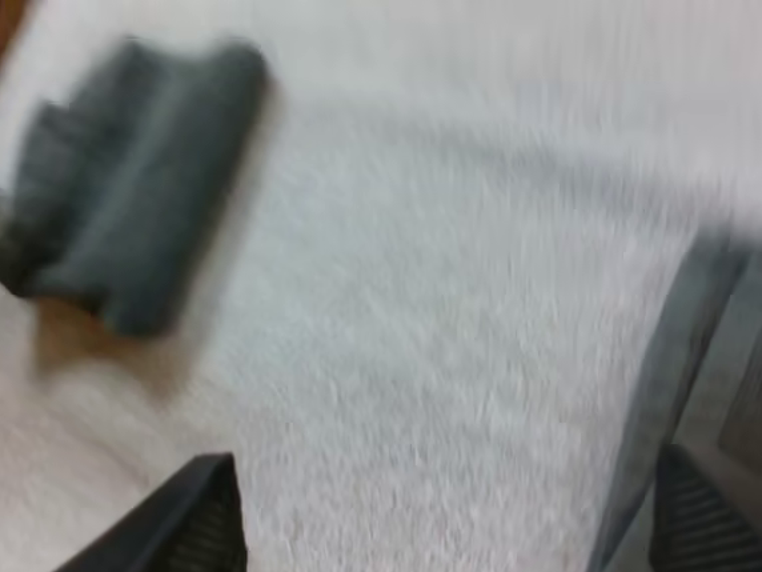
1. Check whether the width of the bunched towel at <137, 182> is under 30 centimeters.
Yep
2. Checking: how far is the bunched towel at <137, 182> from my camera right now? Tell me briefly.
Around 43.1 centimeters.
3. If you measured straight from the bunched towel at <137, 182> to the folded towel at <737, 370> with a ruler, what would you get? Tell me briefly.
30.7 centimeters
4. distance from camera to the folded towel at <737, 370>? Tell me briefly.
About 29.9 centimeters.
